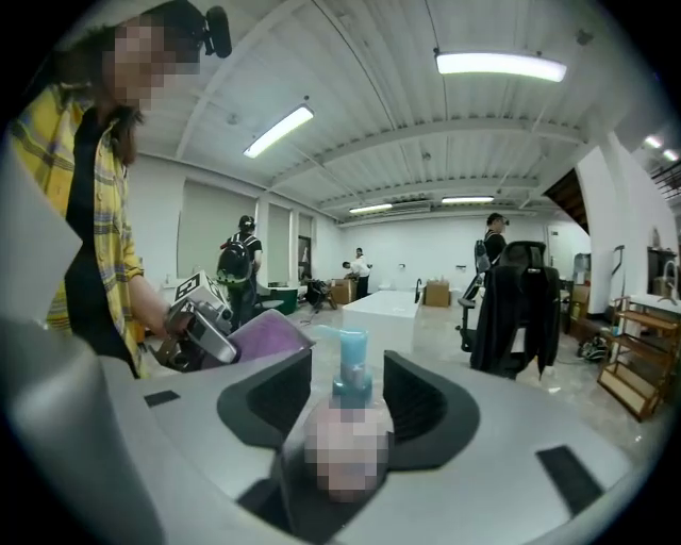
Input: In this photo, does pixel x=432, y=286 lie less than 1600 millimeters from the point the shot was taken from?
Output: no
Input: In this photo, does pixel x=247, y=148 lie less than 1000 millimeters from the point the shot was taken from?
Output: no
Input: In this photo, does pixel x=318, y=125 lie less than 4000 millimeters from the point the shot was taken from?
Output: yes
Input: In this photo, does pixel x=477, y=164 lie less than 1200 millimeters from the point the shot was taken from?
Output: no
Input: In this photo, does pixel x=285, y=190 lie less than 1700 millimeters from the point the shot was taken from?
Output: no
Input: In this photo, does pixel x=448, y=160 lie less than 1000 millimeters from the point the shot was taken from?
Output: no
